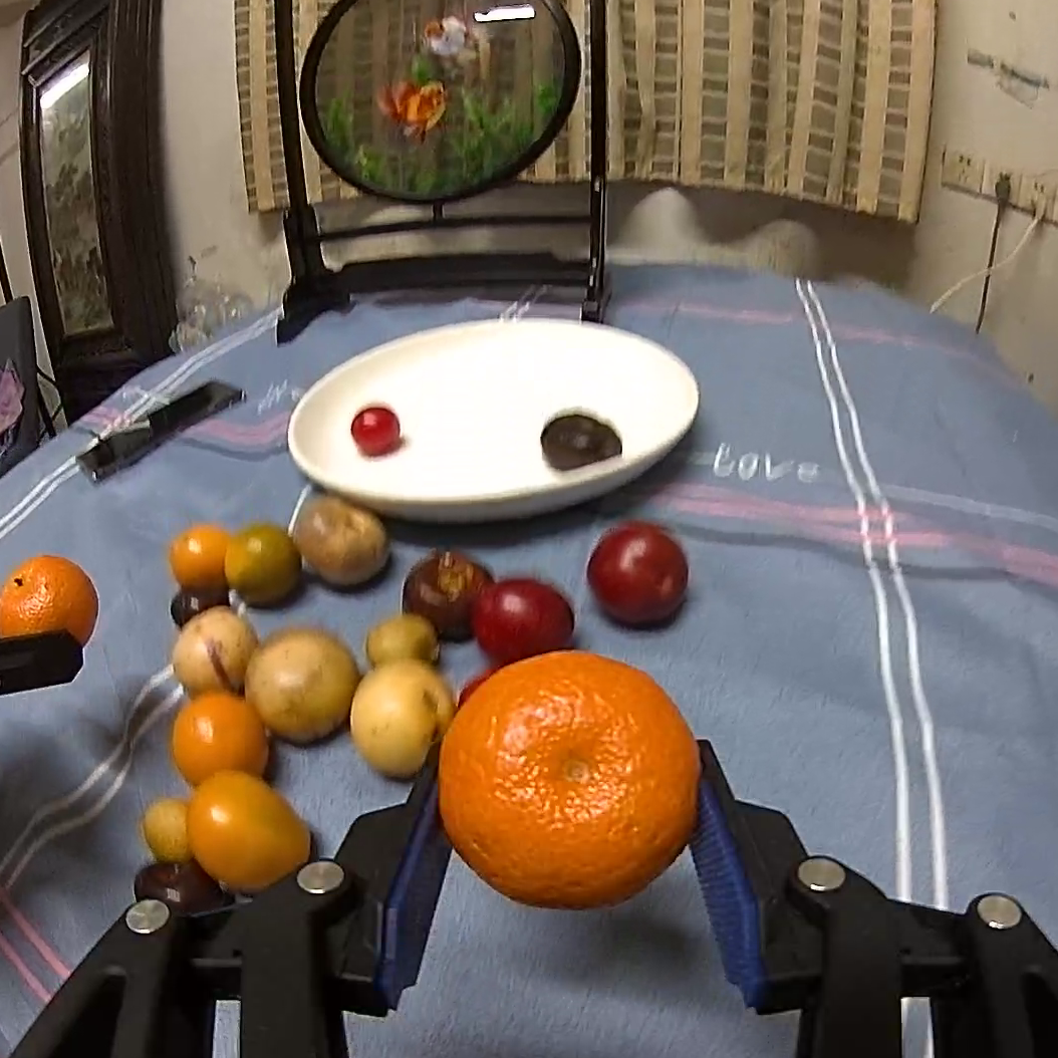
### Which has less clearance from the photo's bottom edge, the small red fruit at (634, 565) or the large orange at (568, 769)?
The large orange.

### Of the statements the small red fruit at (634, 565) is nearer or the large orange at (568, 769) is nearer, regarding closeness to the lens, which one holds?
The large orange is nearer.

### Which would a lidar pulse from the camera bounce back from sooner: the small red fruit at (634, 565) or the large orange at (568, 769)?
The large orange.

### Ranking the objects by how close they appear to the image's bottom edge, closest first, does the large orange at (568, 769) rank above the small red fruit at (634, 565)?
Yes.

